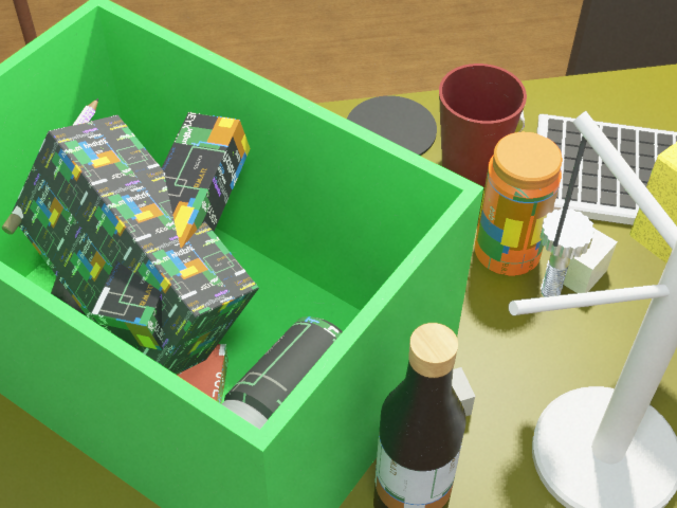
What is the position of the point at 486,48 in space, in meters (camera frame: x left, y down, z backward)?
(-0.375, -0.523, -2.599)

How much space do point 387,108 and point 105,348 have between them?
541mm

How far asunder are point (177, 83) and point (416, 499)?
39.7 cm

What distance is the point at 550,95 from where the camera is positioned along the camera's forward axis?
112.7cm

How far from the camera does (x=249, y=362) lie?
903 mm

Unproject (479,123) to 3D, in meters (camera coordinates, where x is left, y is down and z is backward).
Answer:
(-0.131, -0.121, -0.947)

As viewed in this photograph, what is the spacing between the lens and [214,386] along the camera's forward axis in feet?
2.803

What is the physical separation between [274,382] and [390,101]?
446 millimetres

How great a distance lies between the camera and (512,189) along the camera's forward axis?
87.8cm

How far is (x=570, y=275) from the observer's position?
948mm

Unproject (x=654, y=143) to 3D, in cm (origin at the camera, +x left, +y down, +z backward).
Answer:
(-32.8, -11.5, -105.9)

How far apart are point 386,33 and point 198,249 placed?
1974 mm

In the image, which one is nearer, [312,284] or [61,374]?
[61,374]

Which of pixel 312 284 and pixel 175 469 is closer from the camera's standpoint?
pixel 175 469

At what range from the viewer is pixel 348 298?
93.8 cm

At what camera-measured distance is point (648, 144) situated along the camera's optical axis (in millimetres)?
1057

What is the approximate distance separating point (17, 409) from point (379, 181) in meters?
0.366

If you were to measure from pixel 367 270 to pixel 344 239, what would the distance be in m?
0.035

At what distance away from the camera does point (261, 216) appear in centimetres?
93.3

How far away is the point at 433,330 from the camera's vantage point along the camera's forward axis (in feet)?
2.129
